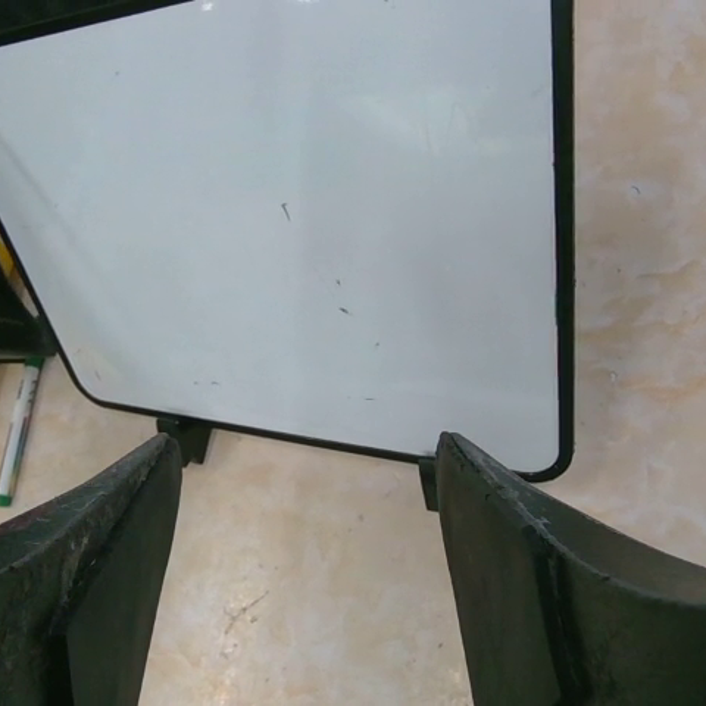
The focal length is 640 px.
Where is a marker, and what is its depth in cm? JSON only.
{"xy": [19, 425], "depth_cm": 44.3}
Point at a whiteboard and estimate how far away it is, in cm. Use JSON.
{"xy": [266, 162], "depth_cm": 24.5}
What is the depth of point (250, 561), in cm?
34.7
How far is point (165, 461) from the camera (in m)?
0.125
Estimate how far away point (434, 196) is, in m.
0.222
